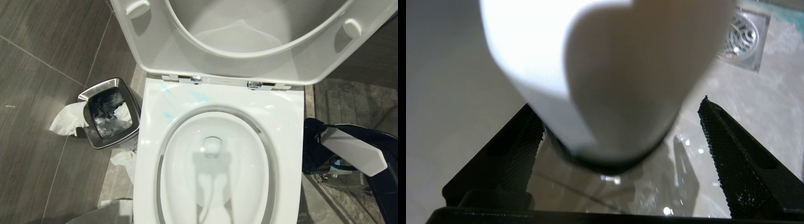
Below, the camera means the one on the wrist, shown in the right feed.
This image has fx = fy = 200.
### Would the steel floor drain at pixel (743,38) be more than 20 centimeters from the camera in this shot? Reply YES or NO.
YES

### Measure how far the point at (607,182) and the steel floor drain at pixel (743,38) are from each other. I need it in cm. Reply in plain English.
They're about 30 centimeters apart.

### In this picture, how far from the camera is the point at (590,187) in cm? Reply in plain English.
The camera is 24 centimeters from the point at (590,187).

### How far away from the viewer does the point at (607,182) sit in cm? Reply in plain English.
Approximately 25 centimeters.

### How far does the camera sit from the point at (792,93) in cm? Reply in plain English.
Somewhere near 27 centimeters.

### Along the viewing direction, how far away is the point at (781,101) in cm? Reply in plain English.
It's 27 centimeters away.

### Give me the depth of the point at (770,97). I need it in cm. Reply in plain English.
It's about 27 centimeters away.

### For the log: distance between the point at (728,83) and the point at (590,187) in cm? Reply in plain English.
Around 24 centimeters.

